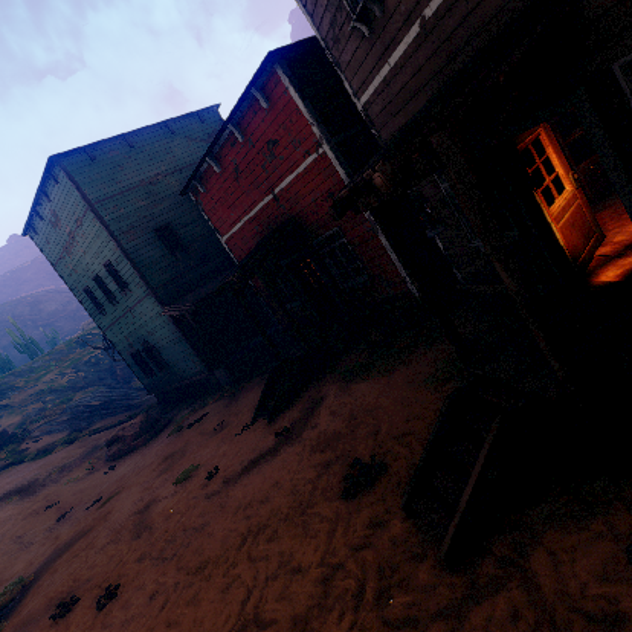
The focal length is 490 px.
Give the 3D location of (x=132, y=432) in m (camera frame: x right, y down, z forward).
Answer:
(-7.63, 4.89, 21.40)

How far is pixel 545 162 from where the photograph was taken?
973 cm

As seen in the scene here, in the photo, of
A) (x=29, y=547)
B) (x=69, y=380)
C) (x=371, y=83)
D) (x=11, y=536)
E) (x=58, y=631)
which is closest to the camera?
(x=371, y=83)

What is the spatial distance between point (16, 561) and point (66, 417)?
67.6 feet

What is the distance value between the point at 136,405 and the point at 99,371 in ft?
42.7

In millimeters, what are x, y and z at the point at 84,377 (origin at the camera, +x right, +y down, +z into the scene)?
(-19522, 5241, 43706)

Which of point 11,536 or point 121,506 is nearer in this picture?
point 121,506

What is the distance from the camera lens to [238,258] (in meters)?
17.7

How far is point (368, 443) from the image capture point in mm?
8158

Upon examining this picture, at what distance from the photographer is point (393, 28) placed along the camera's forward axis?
22.0ft

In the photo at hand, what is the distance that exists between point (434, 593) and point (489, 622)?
0.71 meters

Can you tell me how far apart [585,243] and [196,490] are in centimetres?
960

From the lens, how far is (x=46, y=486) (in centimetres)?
2230

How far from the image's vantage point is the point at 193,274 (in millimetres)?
21522

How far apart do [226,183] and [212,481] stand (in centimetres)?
865

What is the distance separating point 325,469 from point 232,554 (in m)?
1.94

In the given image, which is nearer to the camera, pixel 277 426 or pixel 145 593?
pixel 145 593

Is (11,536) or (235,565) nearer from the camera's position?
(235,565)

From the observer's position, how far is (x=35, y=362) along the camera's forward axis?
1987 inches

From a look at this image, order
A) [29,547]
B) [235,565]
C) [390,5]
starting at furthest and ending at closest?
[29,547] > [235,565] > [390,5]

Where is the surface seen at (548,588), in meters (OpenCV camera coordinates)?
(1.96, 2.29, 3.99)

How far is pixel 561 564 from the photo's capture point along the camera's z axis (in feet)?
13.6

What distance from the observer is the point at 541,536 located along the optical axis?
178 inches
